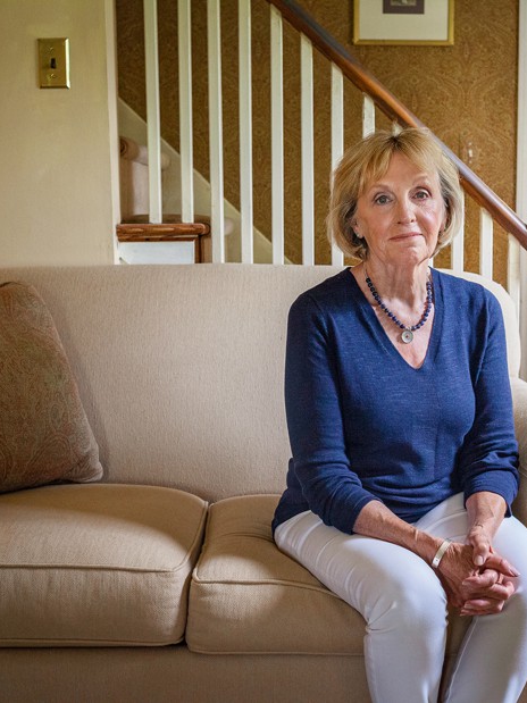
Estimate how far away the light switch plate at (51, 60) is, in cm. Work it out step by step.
Edge pixels: (52, 38), (53, 89)
Physical size ≈ 14.4 cm
Size in pixels = √((53 - 52)² + (89 - 38)²) = 51 px
Focal length ≈ 850 px
Distance from the camera = focal length · physical size / size in pixels = 850 · 14.4 / 51 = 240.0 cm
